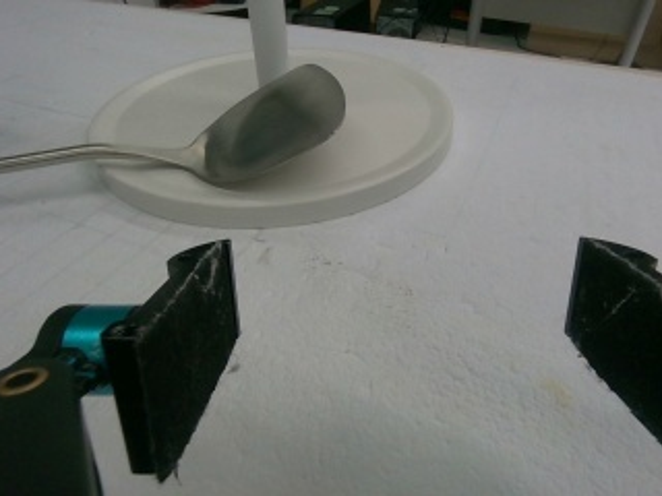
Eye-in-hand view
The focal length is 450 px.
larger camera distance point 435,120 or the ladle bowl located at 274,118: Point 435,120.
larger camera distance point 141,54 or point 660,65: Point 660,65.
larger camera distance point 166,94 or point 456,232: Point 166,94.
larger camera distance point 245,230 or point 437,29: Point 437,29.
